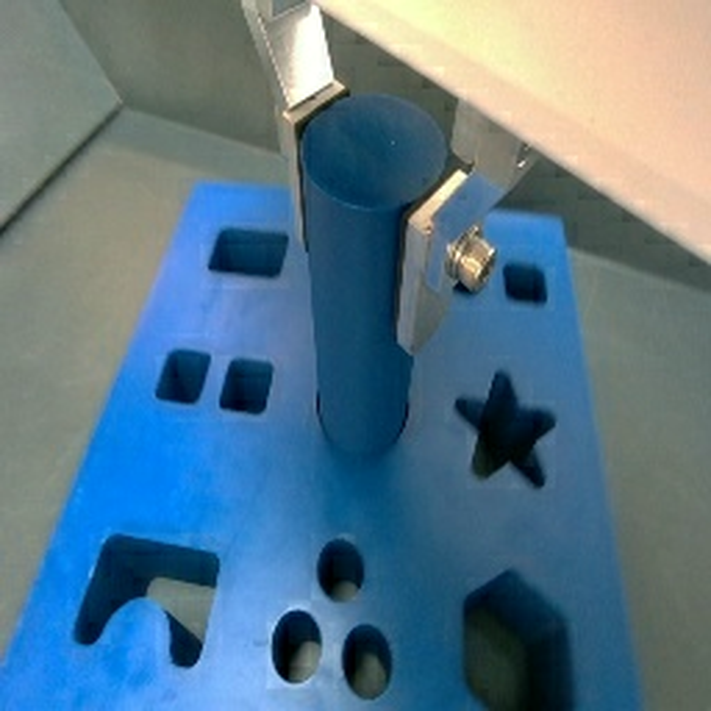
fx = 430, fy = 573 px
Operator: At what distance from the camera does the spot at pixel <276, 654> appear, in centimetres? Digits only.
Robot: 16.6
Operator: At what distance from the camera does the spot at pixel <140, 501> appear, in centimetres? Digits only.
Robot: 18.4
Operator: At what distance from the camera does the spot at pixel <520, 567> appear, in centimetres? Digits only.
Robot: 17.0
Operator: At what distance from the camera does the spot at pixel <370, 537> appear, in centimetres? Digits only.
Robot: 17.6
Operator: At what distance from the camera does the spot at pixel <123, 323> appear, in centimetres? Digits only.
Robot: 29.1
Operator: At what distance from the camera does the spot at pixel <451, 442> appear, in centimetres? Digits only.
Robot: 19.4
